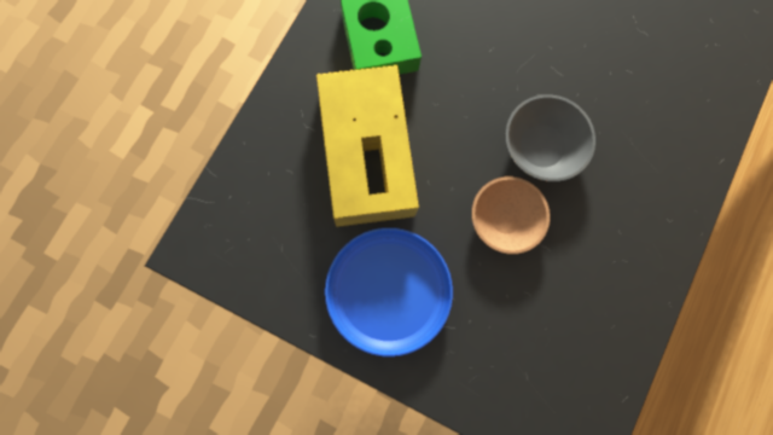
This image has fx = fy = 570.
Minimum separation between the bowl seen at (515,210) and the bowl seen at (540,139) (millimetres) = 8
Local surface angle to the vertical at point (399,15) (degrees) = 90
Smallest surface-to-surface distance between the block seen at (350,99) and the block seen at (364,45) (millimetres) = 8
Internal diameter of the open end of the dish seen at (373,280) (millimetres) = 130
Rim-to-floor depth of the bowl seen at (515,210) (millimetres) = 22
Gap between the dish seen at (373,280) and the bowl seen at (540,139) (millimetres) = 128
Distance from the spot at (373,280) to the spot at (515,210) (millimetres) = 177
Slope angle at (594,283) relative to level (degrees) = 0
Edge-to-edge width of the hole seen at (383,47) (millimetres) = 21
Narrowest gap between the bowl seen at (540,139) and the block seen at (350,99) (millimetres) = 108
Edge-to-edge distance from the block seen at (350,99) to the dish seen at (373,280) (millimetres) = 13
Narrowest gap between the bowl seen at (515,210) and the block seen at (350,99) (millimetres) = 60
